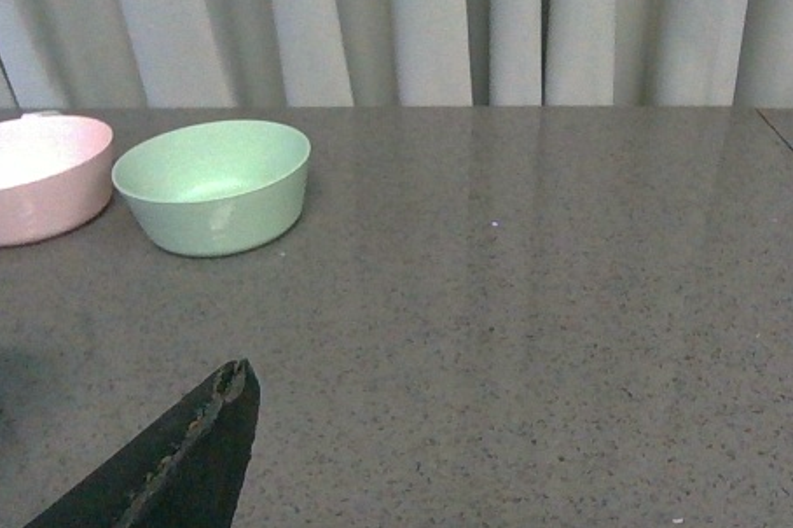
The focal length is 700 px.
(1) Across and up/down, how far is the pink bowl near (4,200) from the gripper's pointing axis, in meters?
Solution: left: 0.276 m / down: 0.123 m
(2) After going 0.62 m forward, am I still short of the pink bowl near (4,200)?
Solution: no
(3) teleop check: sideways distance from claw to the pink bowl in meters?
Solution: left: 0.276 m
